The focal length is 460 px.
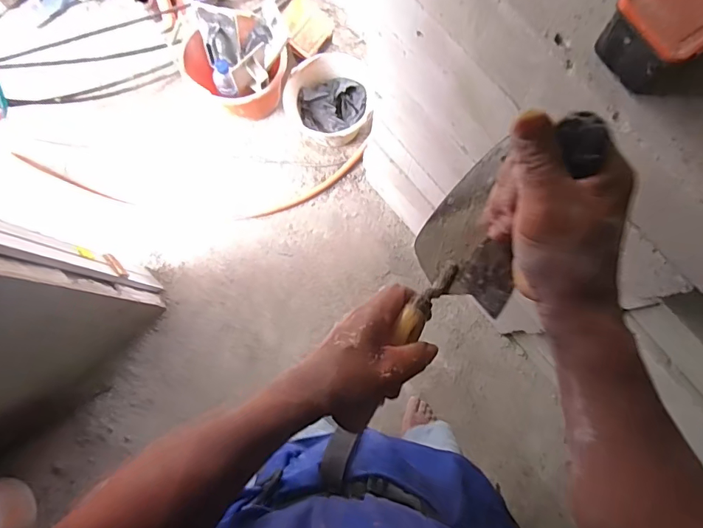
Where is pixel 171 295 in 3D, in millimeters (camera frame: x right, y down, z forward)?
(-525, 91, 1362)

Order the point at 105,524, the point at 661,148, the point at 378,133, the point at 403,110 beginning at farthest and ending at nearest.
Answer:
the point at 378,133
the point at 403,110
the point at 661,148
the point at 105,524

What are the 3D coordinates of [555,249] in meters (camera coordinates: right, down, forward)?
(0.118, -0.008, 0.264)

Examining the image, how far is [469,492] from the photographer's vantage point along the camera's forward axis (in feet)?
1.605

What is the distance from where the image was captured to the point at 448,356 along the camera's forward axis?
4.266 feet

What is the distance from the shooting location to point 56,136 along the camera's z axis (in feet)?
4.604

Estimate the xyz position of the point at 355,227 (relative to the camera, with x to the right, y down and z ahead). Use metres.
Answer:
(0.012, -0.109, 1.365)

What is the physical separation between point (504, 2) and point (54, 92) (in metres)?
1.320

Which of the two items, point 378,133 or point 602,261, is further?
point 378,133

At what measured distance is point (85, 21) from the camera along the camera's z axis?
5.056 ft

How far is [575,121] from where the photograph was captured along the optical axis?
25.2 centimetres

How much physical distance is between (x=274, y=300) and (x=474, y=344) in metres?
0.590

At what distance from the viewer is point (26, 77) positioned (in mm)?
1245

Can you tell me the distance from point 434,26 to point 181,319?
1.088 m

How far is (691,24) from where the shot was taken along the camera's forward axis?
1.262ft

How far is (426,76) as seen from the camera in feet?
2.303

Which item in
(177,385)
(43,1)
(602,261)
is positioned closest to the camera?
(602,261)

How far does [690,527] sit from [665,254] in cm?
33.0

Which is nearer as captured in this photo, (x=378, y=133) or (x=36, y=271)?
(x=36, y=271)

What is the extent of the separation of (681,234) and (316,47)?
3.989 feet

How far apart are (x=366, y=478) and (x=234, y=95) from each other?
3.798 feet

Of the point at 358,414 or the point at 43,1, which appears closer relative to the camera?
the point at 358,414

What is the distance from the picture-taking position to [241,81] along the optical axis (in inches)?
49.36
